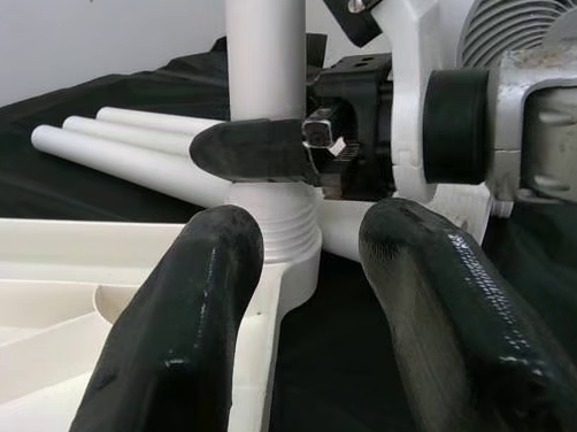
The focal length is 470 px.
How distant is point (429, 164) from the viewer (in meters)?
0.177

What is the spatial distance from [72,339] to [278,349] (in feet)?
0.301

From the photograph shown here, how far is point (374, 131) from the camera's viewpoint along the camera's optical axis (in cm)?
18.3

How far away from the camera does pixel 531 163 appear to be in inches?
6.53

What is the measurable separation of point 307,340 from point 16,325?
144 mm

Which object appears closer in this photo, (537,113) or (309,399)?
(537,113)

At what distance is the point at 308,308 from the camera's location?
24.2 centimetres

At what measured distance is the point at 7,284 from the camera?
0.230 metres

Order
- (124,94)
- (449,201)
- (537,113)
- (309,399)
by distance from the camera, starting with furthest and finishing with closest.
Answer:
1. (124,94)
2. (449,201)
3. (309,399)
4. (537,113)

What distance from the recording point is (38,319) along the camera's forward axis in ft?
0.747

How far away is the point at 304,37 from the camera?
0.205m

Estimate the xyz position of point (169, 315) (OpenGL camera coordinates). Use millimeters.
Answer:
(-16, -13, -62)

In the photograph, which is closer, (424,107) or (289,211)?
(424,107)

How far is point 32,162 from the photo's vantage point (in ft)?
1.275

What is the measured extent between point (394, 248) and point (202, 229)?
3.4 cm

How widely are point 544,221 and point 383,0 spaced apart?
0.705 feet

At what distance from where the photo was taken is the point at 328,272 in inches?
10.46

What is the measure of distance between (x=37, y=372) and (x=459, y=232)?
0.191 meters

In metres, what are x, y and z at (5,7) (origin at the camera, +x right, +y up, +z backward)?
(-0.316, 0.232, -0.497)

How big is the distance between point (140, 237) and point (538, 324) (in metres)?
0.227

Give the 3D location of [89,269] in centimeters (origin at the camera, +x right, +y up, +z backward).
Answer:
(-11.2, -3.0, -26.1)

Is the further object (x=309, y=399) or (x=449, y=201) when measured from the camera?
(x=449, y=201)

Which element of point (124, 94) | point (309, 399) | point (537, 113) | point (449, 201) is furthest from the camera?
point (124, 94)
